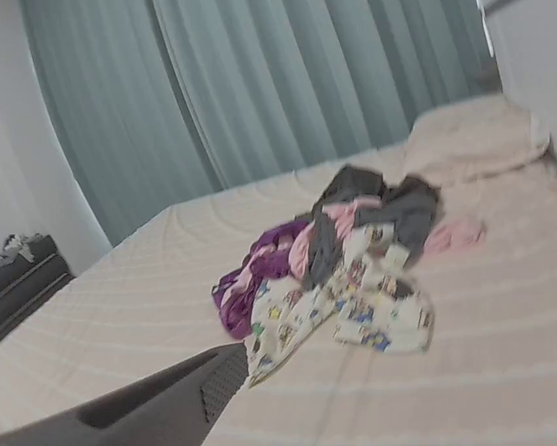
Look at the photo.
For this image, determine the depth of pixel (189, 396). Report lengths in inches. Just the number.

3.1

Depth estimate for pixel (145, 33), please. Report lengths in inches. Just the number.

78.5

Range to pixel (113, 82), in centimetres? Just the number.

227.5

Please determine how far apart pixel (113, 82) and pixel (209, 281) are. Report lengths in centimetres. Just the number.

201.0

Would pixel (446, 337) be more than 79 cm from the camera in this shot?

no

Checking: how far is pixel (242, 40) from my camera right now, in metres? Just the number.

1.743

